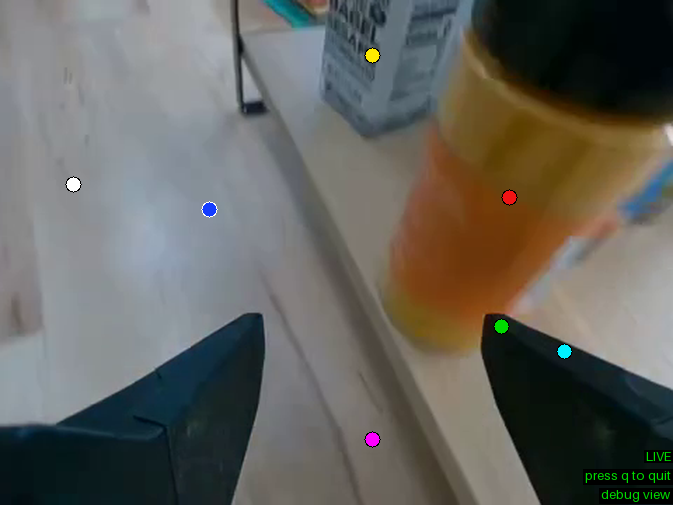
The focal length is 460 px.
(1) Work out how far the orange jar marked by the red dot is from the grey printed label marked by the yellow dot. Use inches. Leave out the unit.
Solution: 4.0
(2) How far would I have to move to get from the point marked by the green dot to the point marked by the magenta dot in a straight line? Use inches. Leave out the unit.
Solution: 3.6
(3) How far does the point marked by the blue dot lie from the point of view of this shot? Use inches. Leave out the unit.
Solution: 8.8
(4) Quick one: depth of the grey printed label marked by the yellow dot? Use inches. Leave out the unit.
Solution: 6.7
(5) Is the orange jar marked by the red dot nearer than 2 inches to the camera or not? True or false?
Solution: False.
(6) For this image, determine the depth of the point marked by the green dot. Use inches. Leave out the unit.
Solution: 3.8
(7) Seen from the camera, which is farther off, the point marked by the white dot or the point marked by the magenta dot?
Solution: point marked by the white dot
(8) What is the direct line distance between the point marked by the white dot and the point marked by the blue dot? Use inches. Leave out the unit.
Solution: 2.7
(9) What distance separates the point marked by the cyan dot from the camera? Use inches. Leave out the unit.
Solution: 3.3
